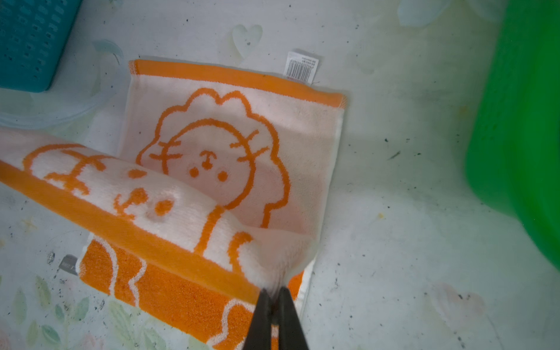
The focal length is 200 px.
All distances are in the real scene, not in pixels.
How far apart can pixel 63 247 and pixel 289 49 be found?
1.187 ft

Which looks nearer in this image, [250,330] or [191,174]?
[250,330]

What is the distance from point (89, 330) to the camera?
232mm

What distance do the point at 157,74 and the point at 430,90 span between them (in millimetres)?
276

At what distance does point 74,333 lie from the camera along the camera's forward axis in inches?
9.34

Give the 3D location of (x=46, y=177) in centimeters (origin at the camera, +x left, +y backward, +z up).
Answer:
(14.8, -12.2, -0.1)

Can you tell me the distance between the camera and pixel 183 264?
105 millimetres

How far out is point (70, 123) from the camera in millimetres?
258

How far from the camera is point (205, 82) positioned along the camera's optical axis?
8.60 inches

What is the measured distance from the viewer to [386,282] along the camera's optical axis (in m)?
0.169

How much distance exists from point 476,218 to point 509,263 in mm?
37

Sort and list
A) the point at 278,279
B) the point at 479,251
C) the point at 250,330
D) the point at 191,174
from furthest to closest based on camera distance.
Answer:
the point at 191,174 > the point at 479,251 > the point at 278,279 > the point at 250,330

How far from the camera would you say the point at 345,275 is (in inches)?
6.94

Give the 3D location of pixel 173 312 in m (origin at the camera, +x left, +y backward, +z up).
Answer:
(0.111, -0.197, -0.135)

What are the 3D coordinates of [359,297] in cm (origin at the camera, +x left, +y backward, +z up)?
(-7.0, -17.3, -10.2)

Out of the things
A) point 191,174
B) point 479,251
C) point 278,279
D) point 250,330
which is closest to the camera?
point 250,330

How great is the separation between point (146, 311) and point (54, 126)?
26.2cm

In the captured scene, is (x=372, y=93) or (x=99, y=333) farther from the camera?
(x=99, y=333)

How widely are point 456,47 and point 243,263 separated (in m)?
0.226

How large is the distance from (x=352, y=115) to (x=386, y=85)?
36mm

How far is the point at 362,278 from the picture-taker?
17.3 cm

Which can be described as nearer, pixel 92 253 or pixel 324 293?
pixel 324 293

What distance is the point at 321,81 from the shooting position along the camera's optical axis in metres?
0.193
